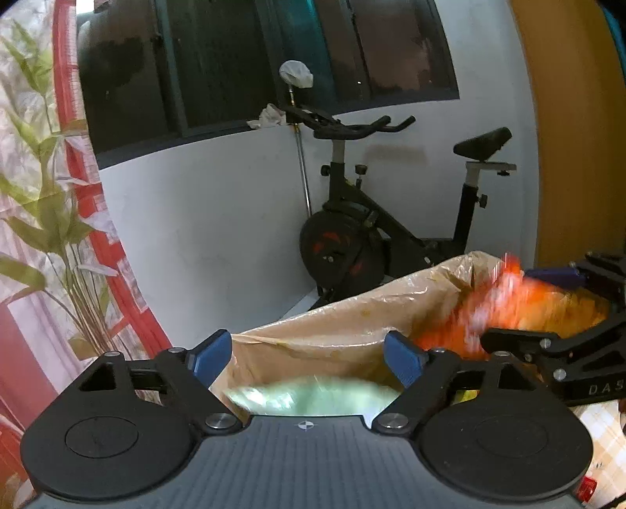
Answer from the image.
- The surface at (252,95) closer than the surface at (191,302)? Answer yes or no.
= No.
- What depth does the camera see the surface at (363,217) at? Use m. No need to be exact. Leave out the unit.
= 1.2
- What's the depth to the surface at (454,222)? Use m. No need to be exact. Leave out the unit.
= 1.2
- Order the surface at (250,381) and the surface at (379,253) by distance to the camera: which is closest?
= surface at (250,381)
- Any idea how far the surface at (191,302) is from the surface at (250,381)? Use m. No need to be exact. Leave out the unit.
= 0.9
